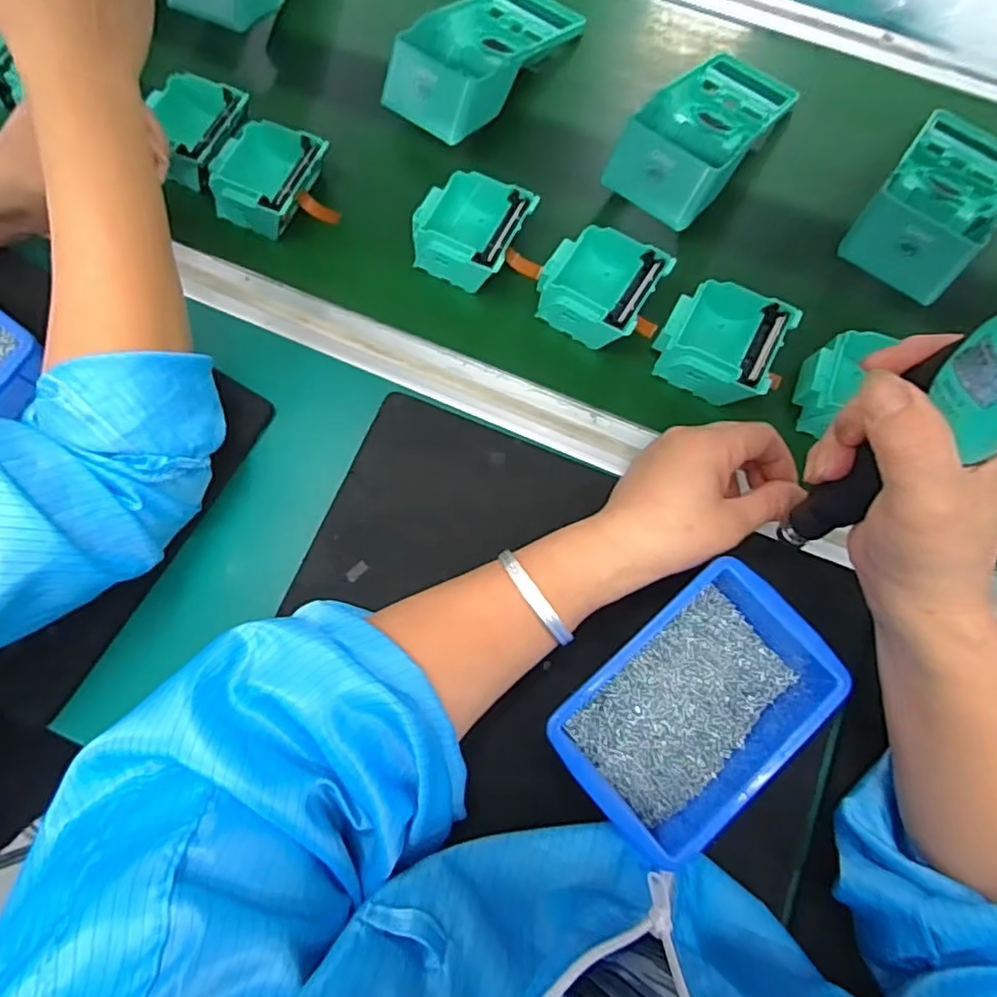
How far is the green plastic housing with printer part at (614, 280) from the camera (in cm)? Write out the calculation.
Endpoints: (629, 236), (567, 335)
Actual size ~ 8.6 cm
Size in pixels = sqrt((629 - 567)**2 + (335 - 236)**2) = 117 px
Focal length ~ 600 px
Depth = focal length * actual size / size in pixels = 600 * 8.6 / 117 = 44.1 cm
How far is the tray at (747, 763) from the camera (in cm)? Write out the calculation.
Endpoints: (600, 810), (803, 618)
Actual size ~ 15.9 cm
Size in pixels = sqrt((803 - 600)**2 + (810 - 618)**2) = 279 px
Depth = focal length * actual size / size in pixels = 600 * 15.9 / 279 = 34.2 cm
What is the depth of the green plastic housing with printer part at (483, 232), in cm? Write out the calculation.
Endpoints: (493, 178), (435, 277)
Actual size ~ 8.7 cm
Size in pixels = sqrt((493 - 435)**2 + (277 - 178)**2) = 115 px
Depth = focal length * actual size / size in pixels = 600 * 8.7 / 115 = 45.4 cm
